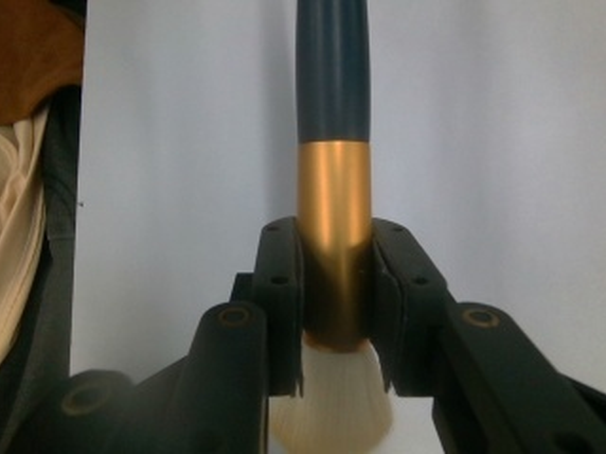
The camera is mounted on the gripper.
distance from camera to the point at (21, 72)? 27.1 cm
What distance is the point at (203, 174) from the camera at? 18.5 cm
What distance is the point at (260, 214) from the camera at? 18.1 cm
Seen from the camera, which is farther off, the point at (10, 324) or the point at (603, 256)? the point at (10, 324)
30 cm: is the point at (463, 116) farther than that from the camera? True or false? false
